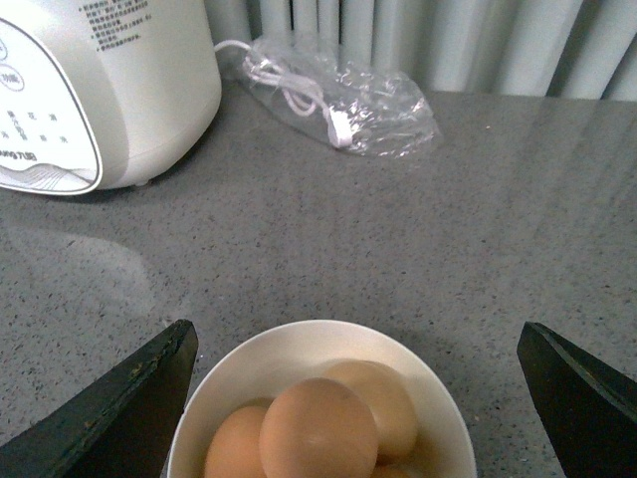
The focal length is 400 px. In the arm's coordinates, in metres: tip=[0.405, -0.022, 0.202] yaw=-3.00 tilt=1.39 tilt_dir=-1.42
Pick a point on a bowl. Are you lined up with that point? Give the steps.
Bowl: pixel (286, 354)
Where the gripper would land if it went straight down: (348, 418)
Offset right in the picture ≈ -0.028 m
Offset up in the picture ≈ 0.052 m
Picture right, in the arm's axes = (cos(yaw), sin(yaw)) = (cos(-3.00), sin(-3.00)) = (-0.990, -0.141)
Picture up, in the arm's axes = (-sin(yaw), cos(yaw)) = (0.141, -0.990)
Move = offset right * picture right + offset up * picture up = -0.028 * (-0.990, -0.141) + 0.052 * (0.141, -0.990) = (0.035, -0.048) m
Goal = tip + move = (0.405, -0.022) + (0.035, -0.048) = (0.440, -0.070) m
Length of the move = sqrt(0.035^2 + (-0.048)^2) = 0.059 m
Lined up (within 0.02 m)? 0.059 >= 0.02, so no
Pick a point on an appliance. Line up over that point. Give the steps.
Appliance: pixel (111, 82)
Where the gripper would land if it went straight down: (348, 418)
Offset right in the picture ≈ -0.152 m
Offset up in the picture ≈ 0.214 m
Picture right, in the arm's axes = (cos(yaw), sin(yaw)) = (cos(-3.00), sin(-3.00)) = (-0.990, -0.141)
Picture up, in the arm's axes = (-sin(yaw), cos(yaw)) = (0.141, -0.990)
Move = offset right * picture right + offset up * picture up = -0.152 * (-0.990, -0.141) + 0.214 * (0.141, -0.990) = (0.181, -0.190) m
Goal = tip + move = (0.405, -0.022) + (0.181, -0.190) = (0.586, -0.212) m
Length of the move = sqrt(0.181^2 + (-0.190)^2) = 0.262 m
Lined up already (within 0.02 m)? 0.262 >= 0.02, so no
